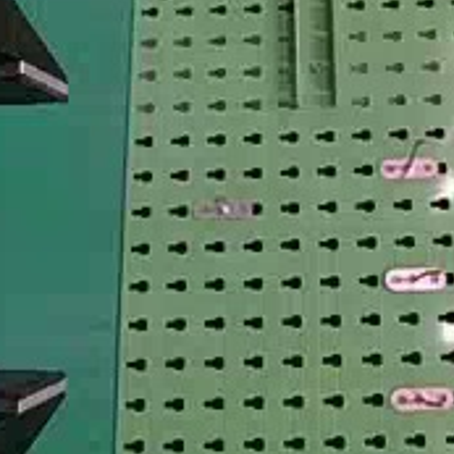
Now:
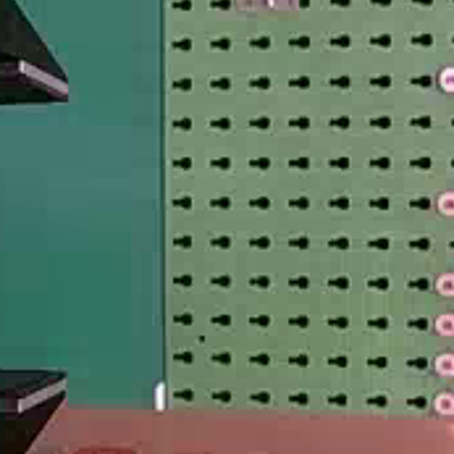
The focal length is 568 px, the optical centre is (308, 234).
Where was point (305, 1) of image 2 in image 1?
[258, 209]
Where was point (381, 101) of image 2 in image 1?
[332, 300]
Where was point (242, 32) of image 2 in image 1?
[198, 237]
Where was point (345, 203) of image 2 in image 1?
[300, 399]
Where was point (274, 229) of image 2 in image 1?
[229, 431]
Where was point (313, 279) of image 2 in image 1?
out of view
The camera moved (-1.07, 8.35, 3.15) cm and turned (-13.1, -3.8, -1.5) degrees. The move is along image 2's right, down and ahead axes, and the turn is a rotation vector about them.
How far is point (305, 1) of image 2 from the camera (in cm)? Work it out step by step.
In image 1: (258, 209)
Lens distortion: small
With the camera's turn undone = (258, 209) rotated by (13.1, 3.8, 1.5) degrees = (297, 75)
Disparity in y = 75 - 1 = 74 px
Pixels from centre = 75 - 234 = -159 px
Depth = (focal length * move down - pixels from centre * move ahead) / disparity = (568 * 8.35 - (-159) * 3.15) / 74 = (4742.8 - (-500.85)) / 74 = 5243.65 / 74 = 70.9 cm
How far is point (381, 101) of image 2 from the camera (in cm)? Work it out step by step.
In image 1: (332, 300)
Lens distortion: small
With the camera's turn undone = (332, 300) rotated by (13.1, 3.8, 1.5) degrees = (370, 171)
Disparity in y = 171 - 101 = 70 px
Pixels from centre = 171 - 234 = -63 px
Depth = (focal length * move down - pixels from centre * move ahead) / disparity = (568 * 8.35 - (-63) * 3.15) / 70 = (4742.8 - (-198.45)) / 70 = 4941.25 / 70 = 70.6 cm
